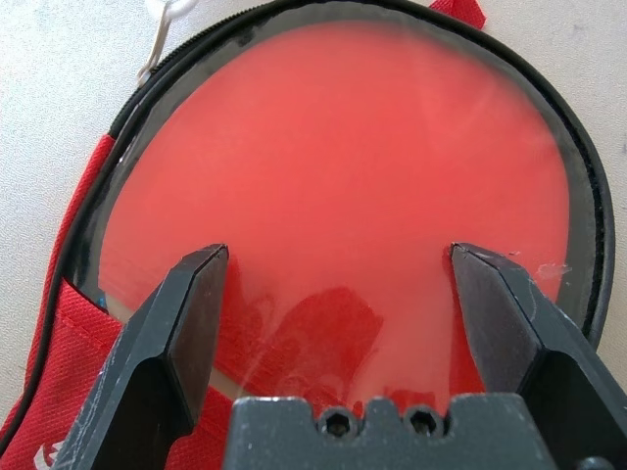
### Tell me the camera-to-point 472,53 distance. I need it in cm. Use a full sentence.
The z-distance from the camera to point 472,53 is 15.8 cm.

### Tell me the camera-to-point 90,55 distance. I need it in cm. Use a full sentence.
The z-distance from the camera to point 90,55 is 17.7 cm.

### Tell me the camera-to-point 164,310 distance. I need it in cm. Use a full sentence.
The z-distance from the camera to point 164,310 is 8.7 cm.

